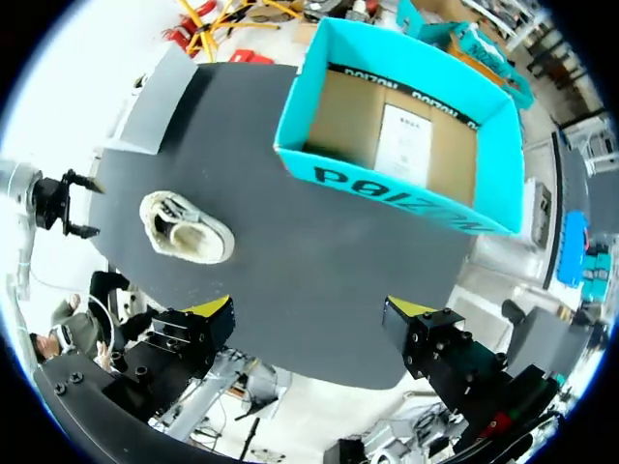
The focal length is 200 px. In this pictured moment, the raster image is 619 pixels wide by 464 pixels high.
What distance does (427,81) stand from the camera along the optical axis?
0.912 ft

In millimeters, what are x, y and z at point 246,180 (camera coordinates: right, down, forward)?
(-129, -98, 382)

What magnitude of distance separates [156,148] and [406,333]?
60.3 centimetres

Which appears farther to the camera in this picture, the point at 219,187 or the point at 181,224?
the point at 219,187

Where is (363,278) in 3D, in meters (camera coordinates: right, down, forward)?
(0.099, 0.093, 0.374)

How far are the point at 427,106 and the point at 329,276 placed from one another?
0.432 metres

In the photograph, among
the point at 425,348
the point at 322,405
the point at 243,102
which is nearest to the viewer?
the point at 425,348

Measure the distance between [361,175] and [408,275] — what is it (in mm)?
247

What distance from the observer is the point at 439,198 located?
0.685 feet

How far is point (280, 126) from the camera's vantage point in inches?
8.43

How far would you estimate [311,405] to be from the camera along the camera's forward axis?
1.150 m

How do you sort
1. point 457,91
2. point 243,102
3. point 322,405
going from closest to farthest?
point 457,91 → point 243,102 → point 322,405

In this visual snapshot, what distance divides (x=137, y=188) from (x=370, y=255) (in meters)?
0.616

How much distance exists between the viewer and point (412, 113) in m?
0.348

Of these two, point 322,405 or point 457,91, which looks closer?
point 457,91

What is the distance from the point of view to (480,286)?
90.8cm

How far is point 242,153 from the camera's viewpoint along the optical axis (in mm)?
381

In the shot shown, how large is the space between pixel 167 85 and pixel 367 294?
681 millimetres

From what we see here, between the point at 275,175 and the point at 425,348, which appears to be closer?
the point at 425,348

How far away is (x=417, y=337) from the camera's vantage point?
68mm

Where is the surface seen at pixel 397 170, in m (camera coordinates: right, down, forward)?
(0.166, -0.115, 0.359)

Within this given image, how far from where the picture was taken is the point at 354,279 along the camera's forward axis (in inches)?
14.75

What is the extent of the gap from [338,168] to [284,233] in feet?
0.615
